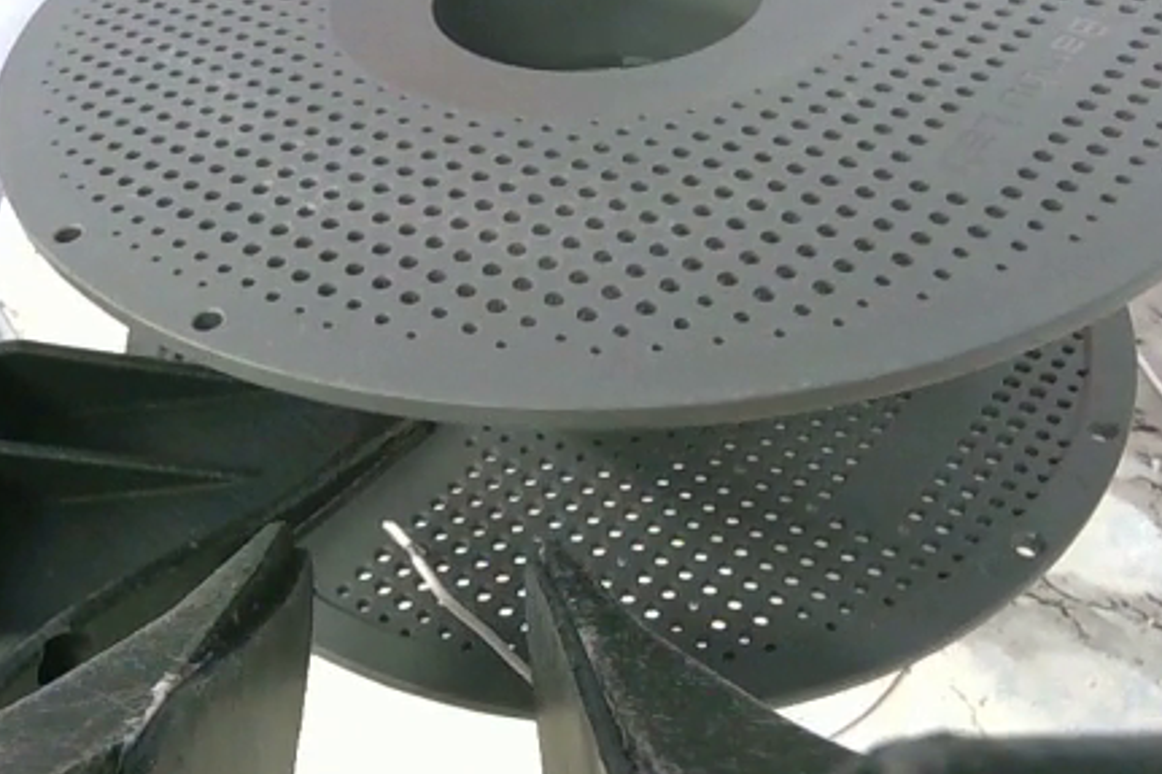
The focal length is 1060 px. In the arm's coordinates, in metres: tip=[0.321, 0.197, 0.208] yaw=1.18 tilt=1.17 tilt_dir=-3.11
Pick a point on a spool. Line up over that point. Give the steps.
Spool: at (661, 173)
Spot straight below the gripper: (934, 551)
Gap right in the picture ≈ 0.036 m, ignoring height (the point only appears left of the landing spot because of the viewpoint)
Gap up in the picture ≈ 0.049 m
Picture right, in the arm's axes = (cos(yaw), sin(yaw)) = (cos(1.18), sin(1.18)) = (0.381, 0.925)
Picture up, in the arm's axes = (-sin(yaw), cos(yaw)) = (-0.925, 0.381)
Move = gap right · picture right + gap up · picture up = 0.036 · (0.381, 0.925) + 0.049 · (-0.925, 0.381) = (-0.032, 0.052) m
Goal = tip + move = (0.321, 0.197) + (-0.032, 0.052) = (0.289, 0.249) m
Distance to move = √((-0.032)² + 0.052²) = 0.061 m
Lined up already (within 0.02 m)? 0.061 ≥ 0.02, so no
